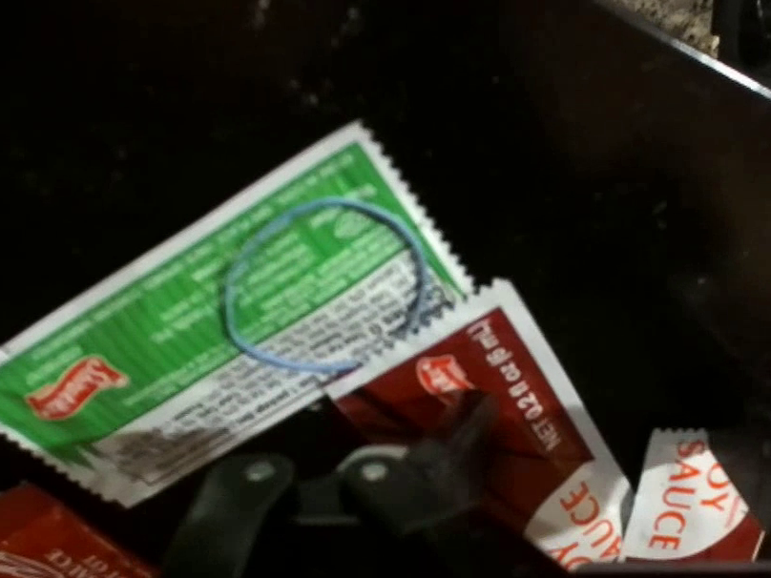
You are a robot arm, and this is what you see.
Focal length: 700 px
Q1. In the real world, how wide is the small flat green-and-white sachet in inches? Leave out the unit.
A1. 1.7

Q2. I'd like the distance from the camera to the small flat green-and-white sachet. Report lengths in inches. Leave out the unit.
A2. 5.3

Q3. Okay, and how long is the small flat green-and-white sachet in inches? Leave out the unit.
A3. 3.7

